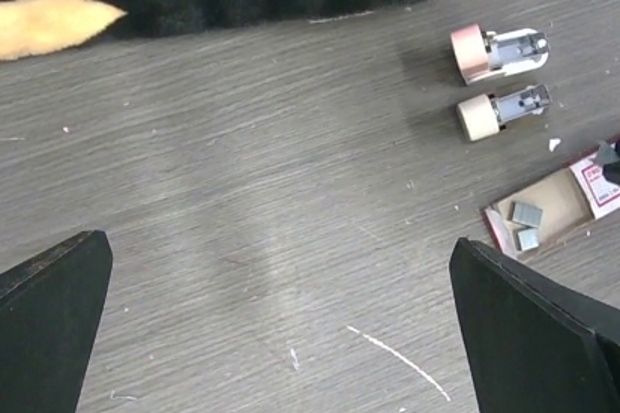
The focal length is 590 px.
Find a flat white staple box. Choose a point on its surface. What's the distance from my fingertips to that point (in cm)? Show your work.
Where the fingertips would meet: pixel (277, 245), depth ≈ 14.9 cm
Flat white staple box: pixel (554, 214), depth ≈ 38.2 cm
Forward = object depth - fingertip depth = 38.2 - 14.9 = 23.3 cm
Right of the fingertips ≈ 17.7 cm
Down from the fingertips ≈ 0.6 cm
Distance = √(forward² + right² + down²) = √(23.3² + 17.7² + 0.6²) = 29.3 cm
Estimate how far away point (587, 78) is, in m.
0.399
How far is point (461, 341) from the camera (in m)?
0.364
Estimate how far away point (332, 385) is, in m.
0.347
